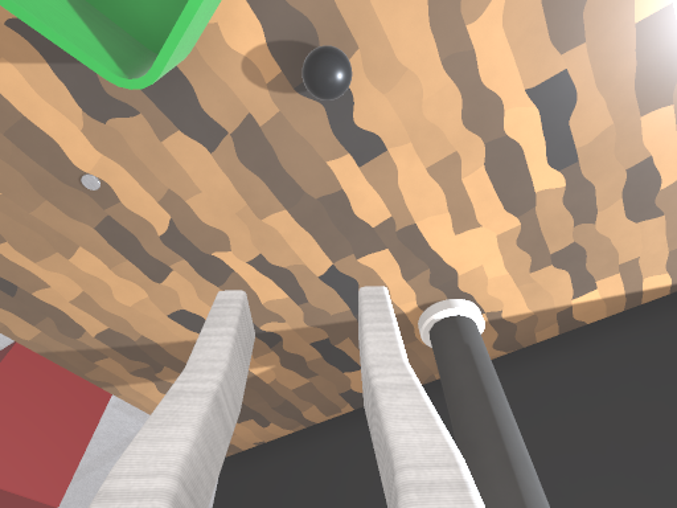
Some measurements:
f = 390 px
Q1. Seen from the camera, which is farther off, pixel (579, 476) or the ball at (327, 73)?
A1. Pixel (579, 476)

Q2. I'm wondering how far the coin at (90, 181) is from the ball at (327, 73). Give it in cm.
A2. 27.8 centimeters

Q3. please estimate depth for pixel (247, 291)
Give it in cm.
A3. 51.5 centimeters

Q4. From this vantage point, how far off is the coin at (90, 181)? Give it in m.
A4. 0.409 meters

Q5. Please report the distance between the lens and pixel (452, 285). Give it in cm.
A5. 51.8 centimeters

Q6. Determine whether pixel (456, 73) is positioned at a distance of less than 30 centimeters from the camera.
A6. No

